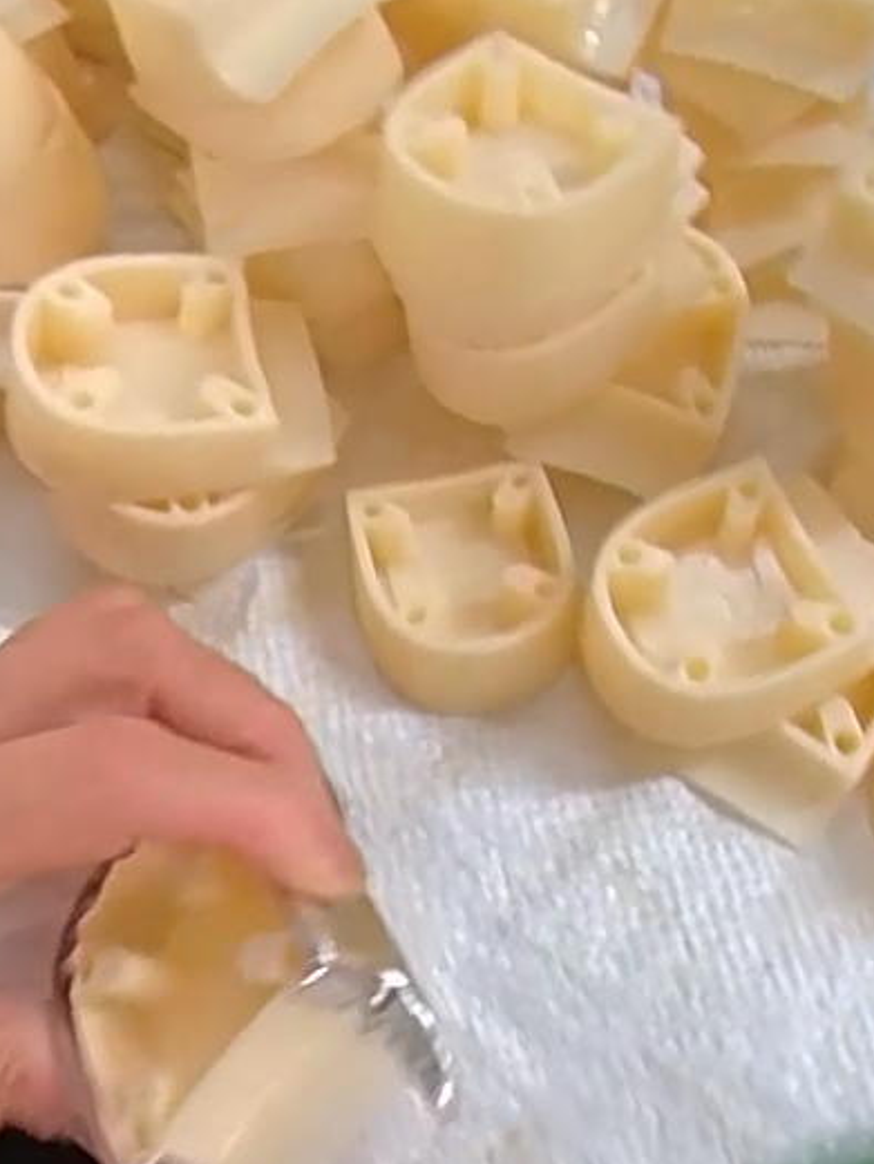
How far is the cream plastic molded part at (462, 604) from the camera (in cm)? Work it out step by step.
Opposite edges: (462, 473), (462, 715)
Actual span ≈ 5.3 cm
Span in the image = 715 − 473 = 242 px
Focal length ≈ 1260 px
Depth = focal length × actual span ÷ span in the image = 1260 × 5.3 ÷ 242 = 27.6 cm
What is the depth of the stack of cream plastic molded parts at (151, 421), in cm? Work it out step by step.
Opposite edges: (177, 253), (177, 592)
Actual span ≈ 7.2 cm
Span in the image = 592 − 253 = 339 px
Depth = focal length × actual span ÷ span in the image = 1260 × 7.2 ÷ 339 = 26.8 cm
